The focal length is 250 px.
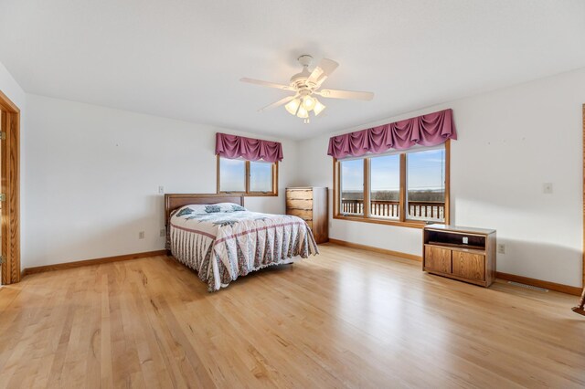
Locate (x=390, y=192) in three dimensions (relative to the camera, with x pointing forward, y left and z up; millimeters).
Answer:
(4500, -1754, 41)

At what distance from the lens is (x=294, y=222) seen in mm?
3576

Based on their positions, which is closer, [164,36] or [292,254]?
[164,36]

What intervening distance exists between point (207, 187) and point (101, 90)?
7.02ft

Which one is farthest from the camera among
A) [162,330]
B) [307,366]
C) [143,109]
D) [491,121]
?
[143,109]

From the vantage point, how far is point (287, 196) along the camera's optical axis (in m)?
5.73

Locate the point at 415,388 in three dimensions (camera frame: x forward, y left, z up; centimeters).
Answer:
(138, -68, -107)

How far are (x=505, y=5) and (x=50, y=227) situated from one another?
17.6 ft

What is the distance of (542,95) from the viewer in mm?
2850

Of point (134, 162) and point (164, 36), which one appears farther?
point (134, 162)

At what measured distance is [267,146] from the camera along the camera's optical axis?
545 centimetres

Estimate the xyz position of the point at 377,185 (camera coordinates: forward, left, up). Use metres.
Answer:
(4.69, -1.59, 0.16)

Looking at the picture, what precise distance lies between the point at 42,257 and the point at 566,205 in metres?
6.38

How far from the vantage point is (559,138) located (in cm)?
275

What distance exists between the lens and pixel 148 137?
4180 mm

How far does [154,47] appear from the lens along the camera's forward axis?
7.28ft

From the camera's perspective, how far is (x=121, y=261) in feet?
12.7

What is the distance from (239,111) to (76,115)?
229 centimetres

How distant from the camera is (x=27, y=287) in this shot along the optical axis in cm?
282

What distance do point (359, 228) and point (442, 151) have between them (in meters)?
1.91

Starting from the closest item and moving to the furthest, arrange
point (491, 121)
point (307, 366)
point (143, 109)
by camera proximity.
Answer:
point (307, 366), point (491, 121), point (143, 109)

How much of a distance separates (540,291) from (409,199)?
6.42 feet

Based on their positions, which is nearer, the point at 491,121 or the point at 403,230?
the point at 491,121
